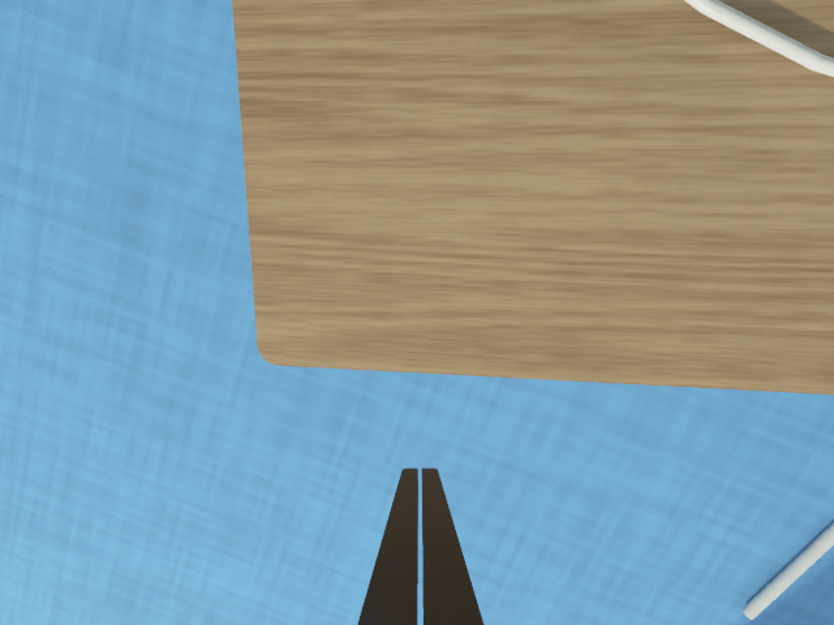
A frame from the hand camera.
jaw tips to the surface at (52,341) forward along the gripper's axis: 0.126 meters
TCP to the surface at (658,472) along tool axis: 0.096 meters
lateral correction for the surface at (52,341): left
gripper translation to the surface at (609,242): 0.069 meters right, then 0.045 meters up, then 0.092 meters forward
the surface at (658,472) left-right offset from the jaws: 0.096 meters right
